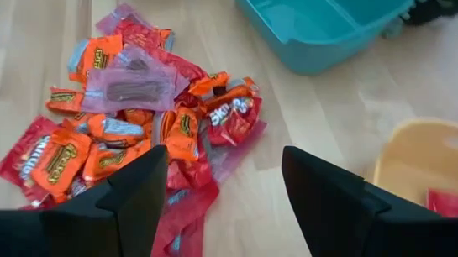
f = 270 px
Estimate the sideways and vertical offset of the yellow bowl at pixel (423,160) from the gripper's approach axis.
Right 20.1 cm, down 8.2 cm.

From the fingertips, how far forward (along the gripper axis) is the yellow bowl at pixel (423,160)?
12.8 cm.

